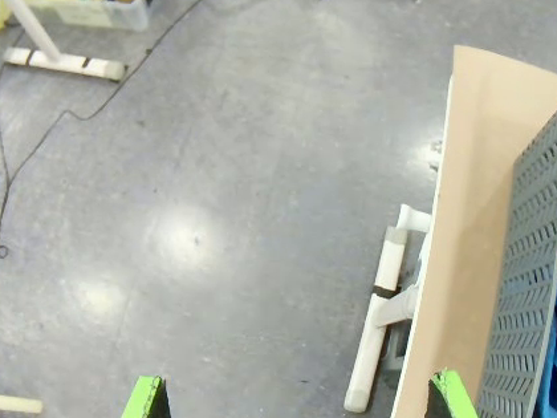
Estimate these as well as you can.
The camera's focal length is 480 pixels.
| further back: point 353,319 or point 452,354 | Point 353,319. |
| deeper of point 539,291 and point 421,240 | Point 421,240. |
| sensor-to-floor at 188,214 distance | 1.4 meters. |
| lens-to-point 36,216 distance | 1.4 meters. |
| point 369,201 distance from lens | 1.3 meters. |
